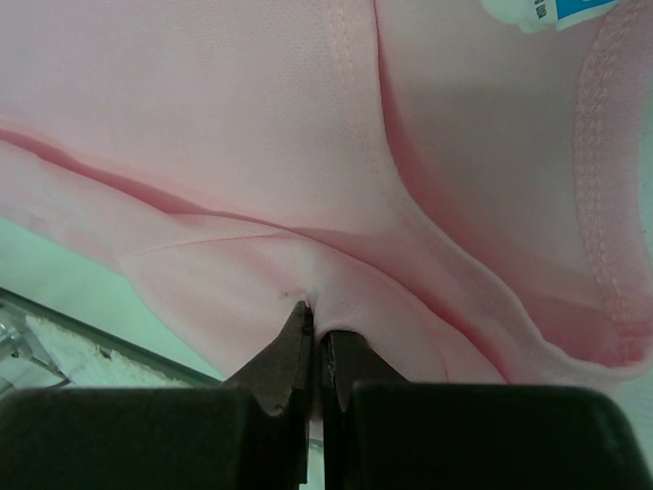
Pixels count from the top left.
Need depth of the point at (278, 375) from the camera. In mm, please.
Roughly 86 mm from the viewpoint.
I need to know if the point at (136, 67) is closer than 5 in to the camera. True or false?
false
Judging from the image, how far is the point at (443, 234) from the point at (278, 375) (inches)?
That's roughly 2.8 in.
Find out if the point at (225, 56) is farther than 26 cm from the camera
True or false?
false
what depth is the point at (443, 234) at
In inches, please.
I'd estimate 5.3 in.
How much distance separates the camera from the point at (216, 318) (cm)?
Close to 18.5 cm.
